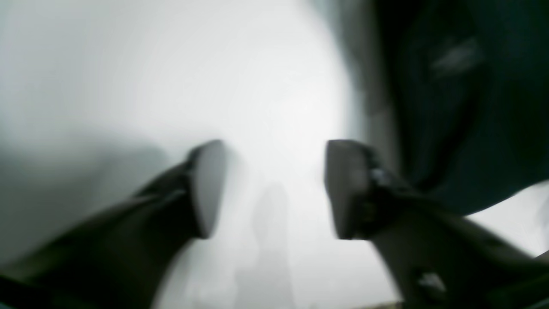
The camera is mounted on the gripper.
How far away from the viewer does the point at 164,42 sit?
roughly 7.1 in

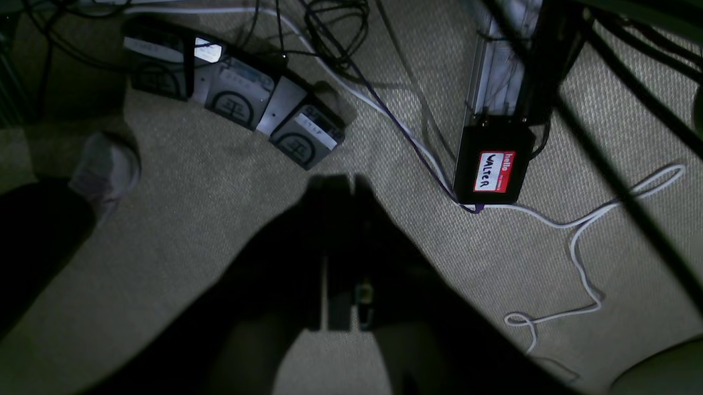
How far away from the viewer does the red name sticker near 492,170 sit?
roughly 21.9 in

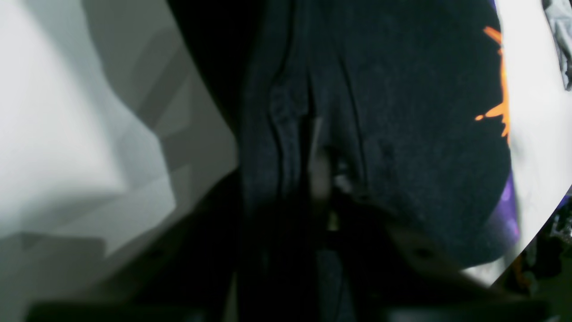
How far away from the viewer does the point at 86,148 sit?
roughly 3.4 in

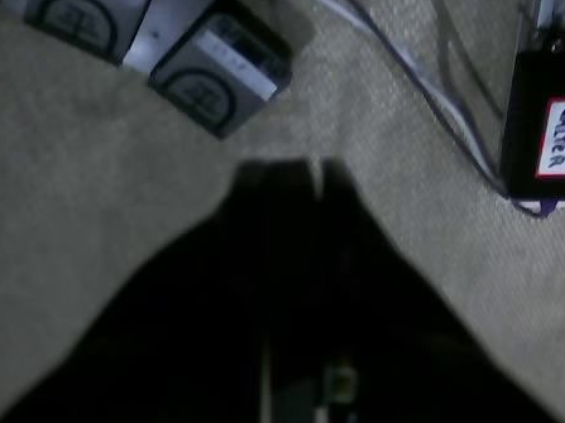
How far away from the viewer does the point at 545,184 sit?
roughly 22.6 in

